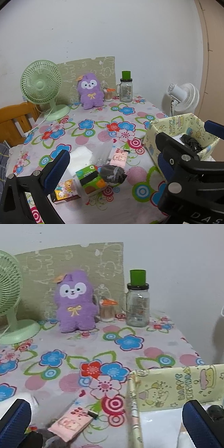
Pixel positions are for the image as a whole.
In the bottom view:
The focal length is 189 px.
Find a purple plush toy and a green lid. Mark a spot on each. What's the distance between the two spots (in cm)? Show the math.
Purple plush toy: pixel (75, 302), depth ≈ 60.4 cm
Green lid: pixel (138, 277), depth ≈ 55.8 cm
Difference across the image ≈ 21.3 cm
Depth difference = 60.4 - 55.8 = 4.6 cm
Distance = sqrt(difference across the image^2 + depth difference^2) = sqrt(21.3^2 + 4.6^2) = 21.8 cm
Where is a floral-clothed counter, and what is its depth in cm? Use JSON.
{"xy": [58, 383], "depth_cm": 41.0}
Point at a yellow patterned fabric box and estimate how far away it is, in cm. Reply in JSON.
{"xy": [172, 392], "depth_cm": 28.7}
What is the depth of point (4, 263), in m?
0.44
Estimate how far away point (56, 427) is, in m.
0.28
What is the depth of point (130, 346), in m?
0.53
